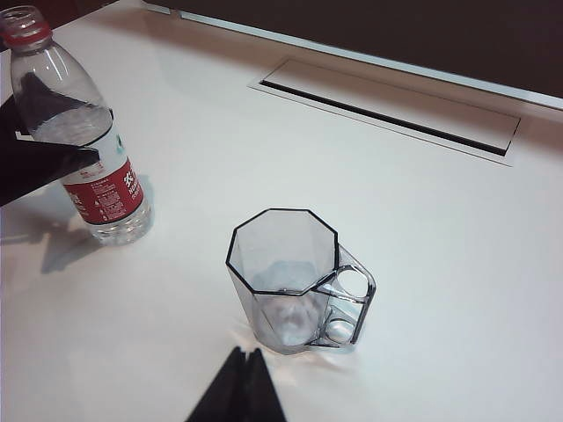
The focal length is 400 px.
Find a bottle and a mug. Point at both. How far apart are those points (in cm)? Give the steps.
Bottle: at (63, 109), depth ≈ 31.2 cm
Mug: at (288, 264), depth ≈ 34.0 cm
Offset across the image ≈ 21.4 cm
Depth offset = 34.0 - 31.2 = 2.8 cm
Total distance = √(offset across the image² + depth offset²) = √(21.4² + 2.8²) = 21.6 cm
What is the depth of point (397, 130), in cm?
54.4
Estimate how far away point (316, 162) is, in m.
0.504
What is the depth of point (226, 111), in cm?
59.2
